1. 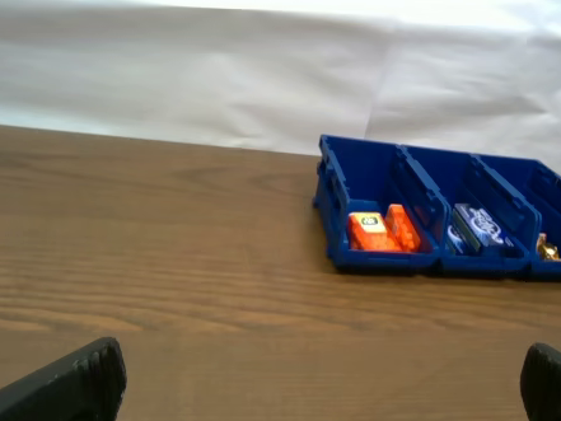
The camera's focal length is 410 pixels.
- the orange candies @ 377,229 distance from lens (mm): 415
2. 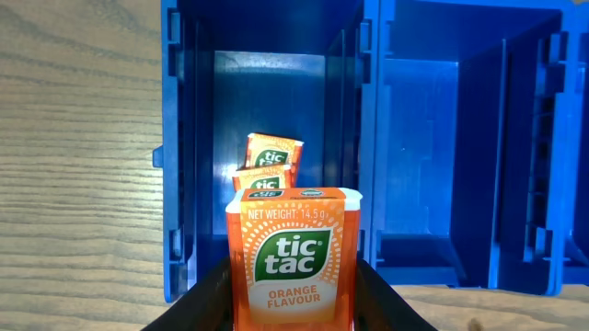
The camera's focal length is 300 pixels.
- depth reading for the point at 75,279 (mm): 216
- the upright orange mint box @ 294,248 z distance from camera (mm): 83
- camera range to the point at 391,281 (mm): 199
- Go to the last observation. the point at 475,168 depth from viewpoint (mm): 205
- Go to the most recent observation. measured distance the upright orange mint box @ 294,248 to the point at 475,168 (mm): 177
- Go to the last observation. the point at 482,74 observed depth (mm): 196
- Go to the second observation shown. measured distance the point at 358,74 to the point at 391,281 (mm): 138
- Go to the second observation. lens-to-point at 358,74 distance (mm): 148
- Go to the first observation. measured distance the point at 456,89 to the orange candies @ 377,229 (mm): 304
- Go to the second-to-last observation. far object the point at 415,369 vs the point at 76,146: point at 76,146
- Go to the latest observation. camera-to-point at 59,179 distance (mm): 211
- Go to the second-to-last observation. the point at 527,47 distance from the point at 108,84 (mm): 579
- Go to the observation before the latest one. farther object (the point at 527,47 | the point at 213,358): point at 527,47
